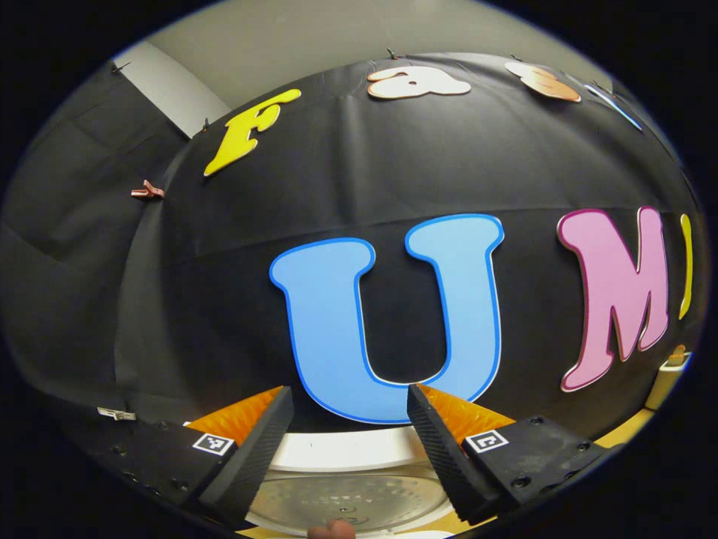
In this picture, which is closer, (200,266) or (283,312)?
(283,312)

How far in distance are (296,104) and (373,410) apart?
72.7cm

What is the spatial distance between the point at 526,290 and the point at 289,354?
0.334 m

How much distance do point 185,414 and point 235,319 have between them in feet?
1.093

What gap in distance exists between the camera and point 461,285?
0.888 feet

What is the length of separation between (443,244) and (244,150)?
490mm

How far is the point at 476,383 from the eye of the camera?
0.789ft

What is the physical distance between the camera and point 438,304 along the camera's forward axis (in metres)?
0.275

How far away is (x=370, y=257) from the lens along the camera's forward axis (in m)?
0.307

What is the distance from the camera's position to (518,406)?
222mm

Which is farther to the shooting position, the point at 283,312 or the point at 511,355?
the point at 283,312

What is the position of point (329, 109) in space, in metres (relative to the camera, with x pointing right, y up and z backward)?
(-0.059, 0.395, -0.409)

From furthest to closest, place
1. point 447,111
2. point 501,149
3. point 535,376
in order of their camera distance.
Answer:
1. point 447,111
2. point 501,149
3. point 535,376

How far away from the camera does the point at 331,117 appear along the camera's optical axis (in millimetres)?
398

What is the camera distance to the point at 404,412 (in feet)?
0.829

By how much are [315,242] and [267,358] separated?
0.210m

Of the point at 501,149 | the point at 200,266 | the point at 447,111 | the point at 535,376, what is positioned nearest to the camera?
the point at 535,376

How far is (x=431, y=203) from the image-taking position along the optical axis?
30.2 centimetres

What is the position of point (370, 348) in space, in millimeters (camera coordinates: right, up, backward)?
(15, -111, -283)

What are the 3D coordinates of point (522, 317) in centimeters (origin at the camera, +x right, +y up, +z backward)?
(20.5, -6.6, -24.4)

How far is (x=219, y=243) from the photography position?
394 millimetres

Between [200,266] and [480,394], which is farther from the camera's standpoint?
[200,266]

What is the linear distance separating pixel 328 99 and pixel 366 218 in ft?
1.279
